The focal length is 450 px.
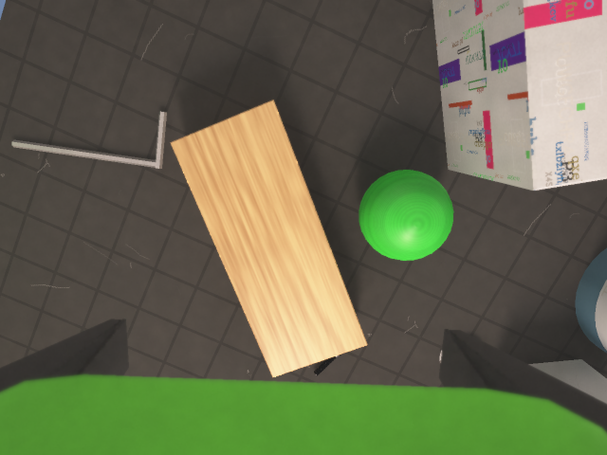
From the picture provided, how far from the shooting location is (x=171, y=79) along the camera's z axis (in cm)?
20.5

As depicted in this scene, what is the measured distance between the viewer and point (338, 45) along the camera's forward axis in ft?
0.673

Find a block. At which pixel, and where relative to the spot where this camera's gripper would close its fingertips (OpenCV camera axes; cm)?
(270,238), offset (-0.9, -2.6, 7.6)

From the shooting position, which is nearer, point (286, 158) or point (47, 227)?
point (286, 158)

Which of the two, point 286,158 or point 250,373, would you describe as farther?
point 250,373

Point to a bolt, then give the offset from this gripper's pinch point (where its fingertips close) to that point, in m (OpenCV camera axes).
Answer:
(325, 365), offset (0.017, 0.040, 0.119)

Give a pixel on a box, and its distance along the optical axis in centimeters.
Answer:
(556, 88), 13.8 centimeters

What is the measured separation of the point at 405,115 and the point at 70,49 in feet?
0.516

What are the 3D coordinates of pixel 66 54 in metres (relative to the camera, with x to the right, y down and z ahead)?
(-0.109, -0.080, 0.201)

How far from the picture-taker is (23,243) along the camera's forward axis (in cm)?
21.9

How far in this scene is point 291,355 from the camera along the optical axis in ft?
0.668

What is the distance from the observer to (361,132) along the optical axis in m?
0.214

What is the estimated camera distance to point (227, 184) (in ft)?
0.610

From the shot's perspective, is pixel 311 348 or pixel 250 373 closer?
pixel 311 348

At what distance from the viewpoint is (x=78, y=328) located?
0.752 feet

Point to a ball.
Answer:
[406,214]

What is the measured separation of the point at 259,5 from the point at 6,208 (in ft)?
0.515

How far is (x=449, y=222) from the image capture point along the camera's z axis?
190mm

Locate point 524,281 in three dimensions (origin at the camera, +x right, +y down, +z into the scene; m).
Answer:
(0.109, 0.027, 0.233)

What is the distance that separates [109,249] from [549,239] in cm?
21.7

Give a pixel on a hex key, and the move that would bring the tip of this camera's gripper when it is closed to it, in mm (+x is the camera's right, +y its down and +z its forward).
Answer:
(105,155), offset (-89, -65, 93)

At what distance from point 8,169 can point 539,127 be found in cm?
22.6
